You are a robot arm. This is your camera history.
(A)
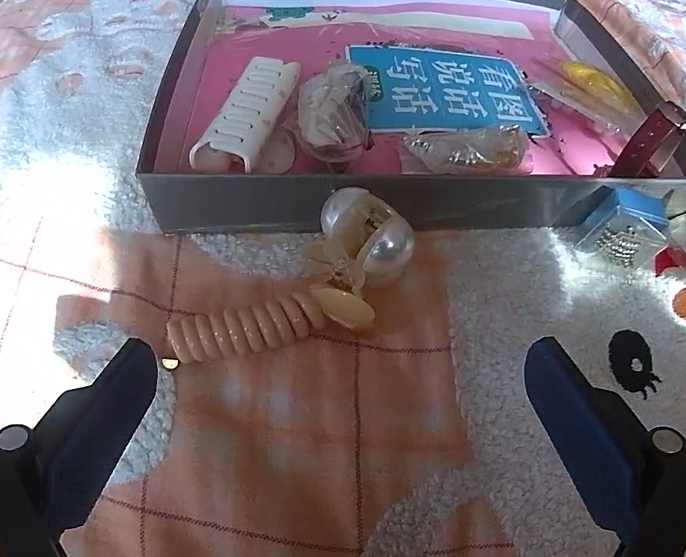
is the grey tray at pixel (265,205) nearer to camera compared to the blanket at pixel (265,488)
no

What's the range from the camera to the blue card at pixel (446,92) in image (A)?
25.7 cm

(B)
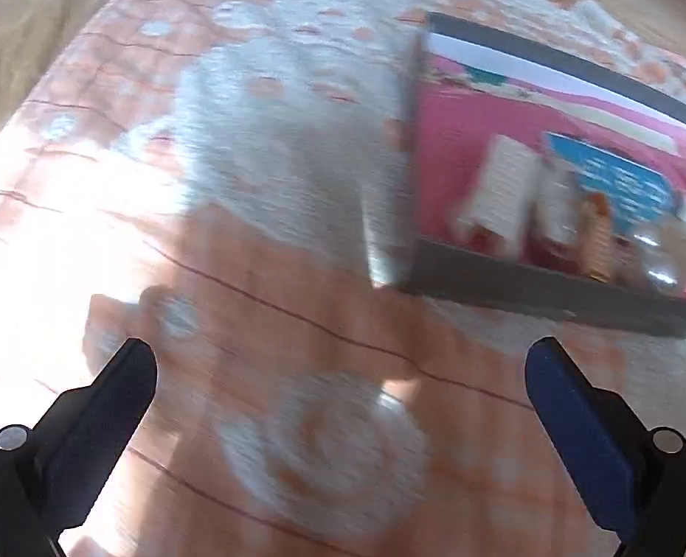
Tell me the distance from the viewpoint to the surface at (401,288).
20.7 cm

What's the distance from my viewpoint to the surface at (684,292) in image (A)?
19.7 cm

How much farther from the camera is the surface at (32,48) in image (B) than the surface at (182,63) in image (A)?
4.5 cm

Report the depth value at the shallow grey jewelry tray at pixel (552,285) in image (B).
18.6 cm

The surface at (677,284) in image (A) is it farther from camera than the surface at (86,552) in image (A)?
yes

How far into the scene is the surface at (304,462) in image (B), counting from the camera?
15.7 cm

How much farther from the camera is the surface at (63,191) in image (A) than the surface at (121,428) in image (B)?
11.1 cm

